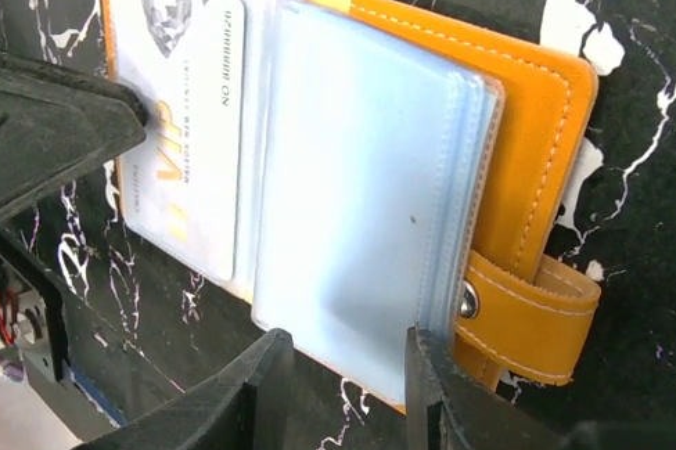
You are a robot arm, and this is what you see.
Relative to where the hand is now, is the card holder located at (520, 334) left or right?
Answer: right
From this vantage point, how far off is the card holder located at (520, 334), in millimetres? Digits only.
Answer: 126
